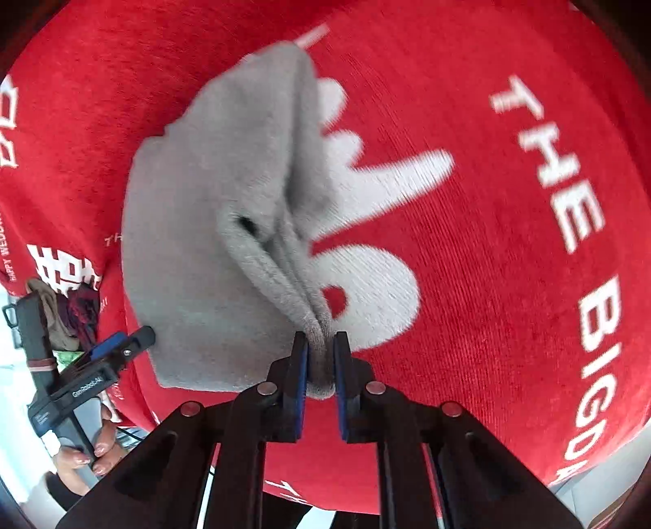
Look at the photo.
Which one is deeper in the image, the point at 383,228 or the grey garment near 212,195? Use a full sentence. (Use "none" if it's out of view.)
In this photo, of the grey garment near 212,195 and the point at 383,228, the more distant one is the grey garment near 212,195.
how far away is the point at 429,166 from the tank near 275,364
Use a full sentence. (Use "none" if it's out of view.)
none
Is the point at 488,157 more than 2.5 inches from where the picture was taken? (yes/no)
yes
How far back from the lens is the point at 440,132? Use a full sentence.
The distance between the lens and the point at 440,132 is 4 inches.
